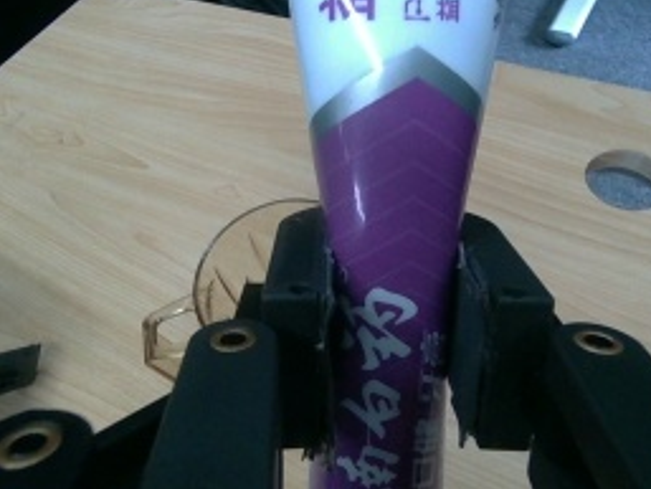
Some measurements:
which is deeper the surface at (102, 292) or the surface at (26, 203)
The surface at (26, 203)

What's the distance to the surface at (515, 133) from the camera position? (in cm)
38.0 centimetres

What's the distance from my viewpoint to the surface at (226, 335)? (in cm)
7.3 centimetres

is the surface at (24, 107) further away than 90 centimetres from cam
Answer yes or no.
No

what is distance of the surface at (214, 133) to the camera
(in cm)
42.8 centimetres

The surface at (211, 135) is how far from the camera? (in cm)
42.6 centimetres

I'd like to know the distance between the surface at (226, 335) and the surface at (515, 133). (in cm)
35.1 centimetres

